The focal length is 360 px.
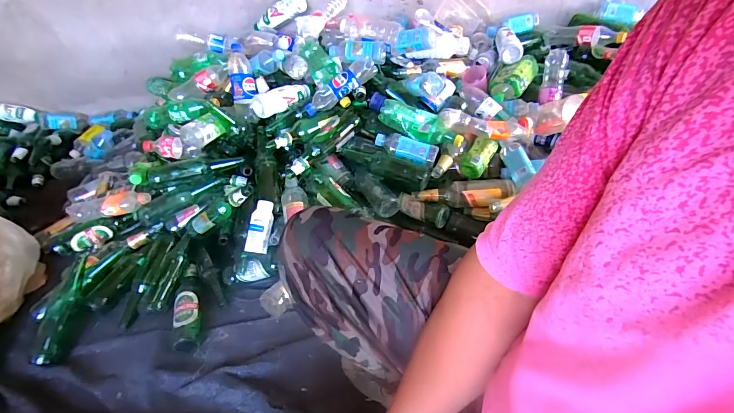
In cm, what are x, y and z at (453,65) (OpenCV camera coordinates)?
(26.6, -43.1, 110.8)

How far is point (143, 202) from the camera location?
38.78 inches

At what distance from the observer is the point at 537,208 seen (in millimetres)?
283

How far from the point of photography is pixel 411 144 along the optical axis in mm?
968

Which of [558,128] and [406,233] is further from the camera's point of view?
[558,128]

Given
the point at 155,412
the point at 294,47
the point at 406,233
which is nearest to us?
the point at 406,233

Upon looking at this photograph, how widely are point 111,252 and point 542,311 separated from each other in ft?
3.64

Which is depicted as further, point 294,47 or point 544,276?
point 294,47

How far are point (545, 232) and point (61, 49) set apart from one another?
166.5 centimetres

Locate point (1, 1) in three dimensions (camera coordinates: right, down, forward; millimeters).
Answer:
(-1140, -640, 1128)

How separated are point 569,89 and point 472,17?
0.39 metres

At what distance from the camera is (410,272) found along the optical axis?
17.47 inches

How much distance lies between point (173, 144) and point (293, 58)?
42.3 centimetres

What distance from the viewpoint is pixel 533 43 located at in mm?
1240

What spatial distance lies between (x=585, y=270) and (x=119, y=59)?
1607mm

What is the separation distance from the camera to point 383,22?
1.08m

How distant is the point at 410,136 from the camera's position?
96.8 centimetres

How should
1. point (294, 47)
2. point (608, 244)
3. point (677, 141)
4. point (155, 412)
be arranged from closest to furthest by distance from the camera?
point (677, 141), point (608, 244), point (155, 412), point (294, 47)

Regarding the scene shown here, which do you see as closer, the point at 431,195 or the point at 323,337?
the point at 323,337

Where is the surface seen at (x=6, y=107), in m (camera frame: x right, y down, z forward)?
(-1.362, -0.374, 1.368)

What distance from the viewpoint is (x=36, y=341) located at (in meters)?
0.88

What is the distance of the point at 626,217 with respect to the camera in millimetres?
193

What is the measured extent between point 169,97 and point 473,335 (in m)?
1.13
